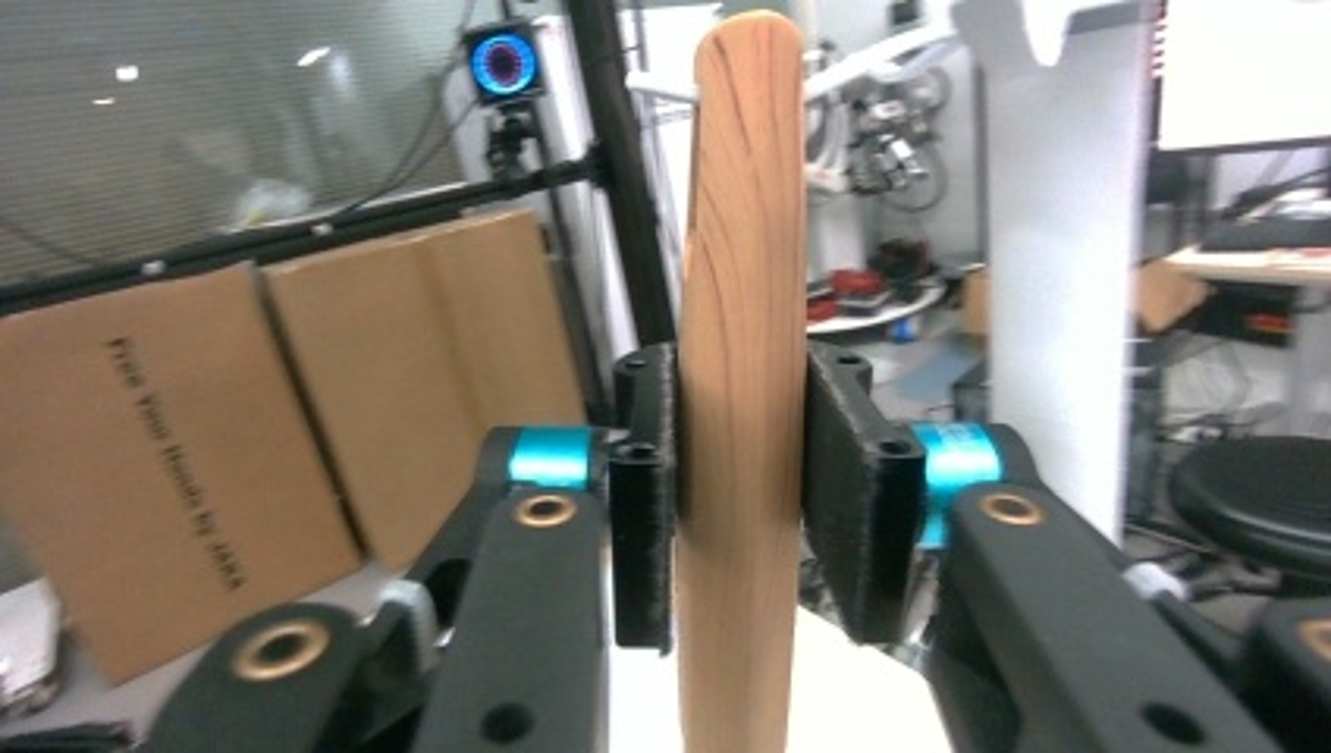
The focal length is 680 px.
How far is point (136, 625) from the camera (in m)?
1.68
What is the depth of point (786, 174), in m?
0.09
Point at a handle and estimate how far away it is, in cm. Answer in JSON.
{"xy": [739, 390], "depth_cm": 9.6}
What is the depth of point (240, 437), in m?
1.76
